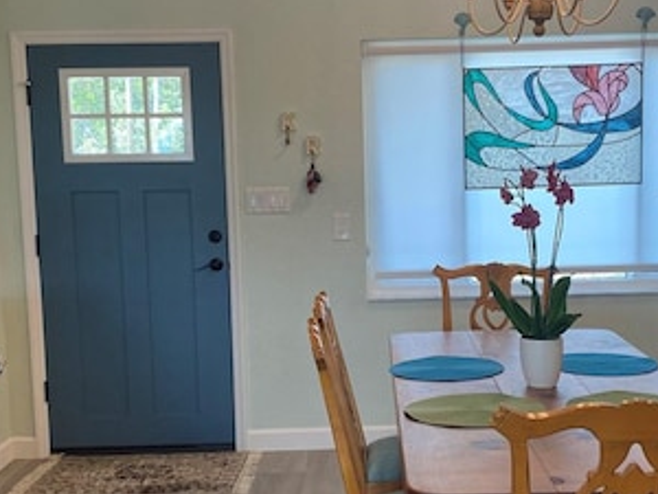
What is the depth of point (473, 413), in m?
2.357
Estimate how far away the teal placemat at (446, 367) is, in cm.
284.2
